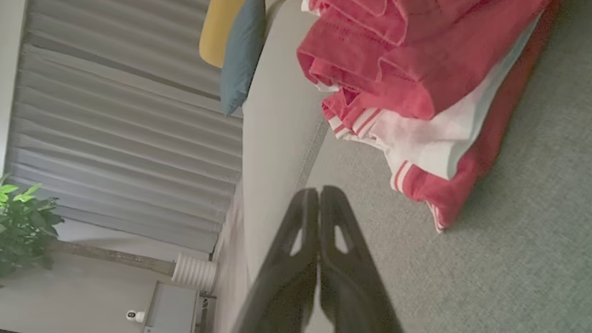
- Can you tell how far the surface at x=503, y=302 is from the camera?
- About 162 millimetres
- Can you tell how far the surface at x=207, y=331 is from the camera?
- About 3299 millimetres
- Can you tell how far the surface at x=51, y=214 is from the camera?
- About 3410 millimetres
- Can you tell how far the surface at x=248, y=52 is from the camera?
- About 1744 millimetres
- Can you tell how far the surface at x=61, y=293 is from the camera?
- About 3283 millimetres
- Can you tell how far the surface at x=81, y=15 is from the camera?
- About 3649 millimetres
